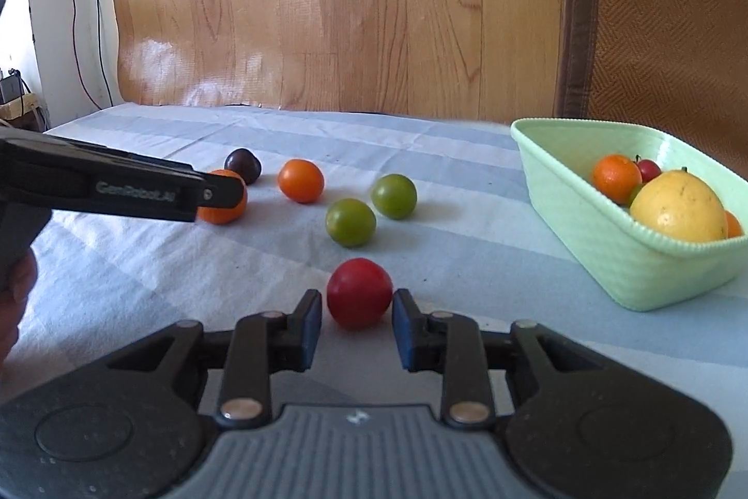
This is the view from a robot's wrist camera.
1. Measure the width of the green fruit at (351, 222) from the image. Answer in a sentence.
The real width of the green fruit at (351, 222) is roughly 2.8 cm.
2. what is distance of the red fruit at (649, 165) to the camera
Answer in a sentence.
Seen from the camera, the red fruit at (649, 165) lies at a depth of 24.6 cm.
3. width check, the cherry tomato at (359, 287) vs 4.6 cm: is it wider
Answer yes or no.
No.
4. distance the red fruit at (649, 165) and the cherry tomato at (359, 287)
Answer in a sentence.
A string stretched from the red fruit at (649, 165) to the cherry tomato at (359, 287) would measure 27.0 cm.
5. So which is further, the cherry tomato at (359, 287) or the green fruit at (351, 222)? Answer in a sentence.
From the camera's viewpoint, the farther of the cherry tomato at (359, 287) and the green fruit at (351, 222) is the green fruit.
